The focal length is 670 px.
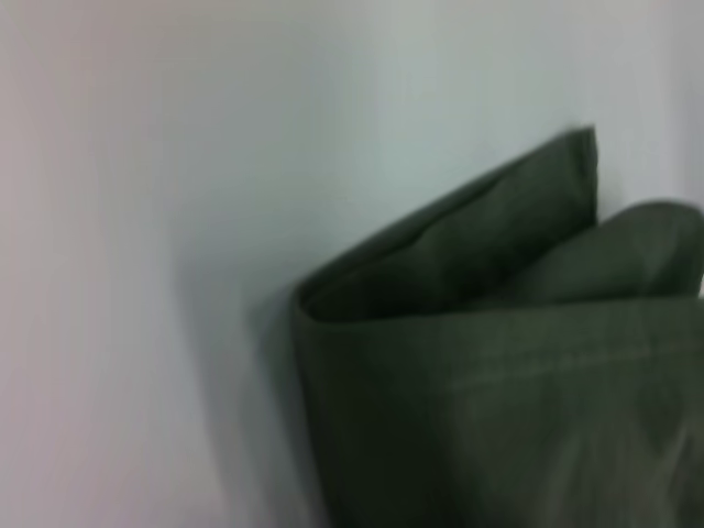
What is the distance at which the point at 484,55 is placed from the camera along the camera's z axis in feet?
0.88

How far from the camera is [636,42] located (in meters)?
0.39

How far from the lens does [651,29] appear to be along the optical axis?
41.7 centimetres

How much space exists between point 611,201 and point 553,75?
79 millimetres

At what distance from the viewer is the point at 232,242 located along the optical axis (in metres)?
0.17

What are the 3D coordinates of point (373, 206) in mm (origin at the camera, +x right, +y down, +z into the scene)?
(9, -20, 211)

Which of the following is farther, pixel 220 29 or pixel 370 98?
pixel 370 98

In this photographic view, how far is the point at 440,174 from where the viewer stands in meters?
0.24

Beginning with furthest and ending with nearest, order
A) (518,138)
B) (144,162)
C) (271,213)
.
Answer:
1. (518,138)
2. (271,213)
3. (144,162)

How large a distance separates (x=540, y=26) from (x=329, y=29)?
0.14 m

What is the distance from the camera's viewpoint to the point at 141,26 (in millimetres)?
155

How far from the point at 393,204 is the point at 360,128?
0.089 ft

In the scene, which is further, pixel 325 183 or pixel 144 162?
pixel 325 183

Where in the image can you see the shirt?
(495, 362)

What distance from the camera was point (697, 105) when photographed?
0.48 m

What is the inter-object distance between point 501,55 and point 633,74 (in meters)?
0.15

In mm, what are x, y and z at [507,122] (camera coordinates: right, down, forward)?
(67, -60, 277)

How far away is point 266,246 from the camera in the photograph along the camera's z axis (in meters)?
0.18
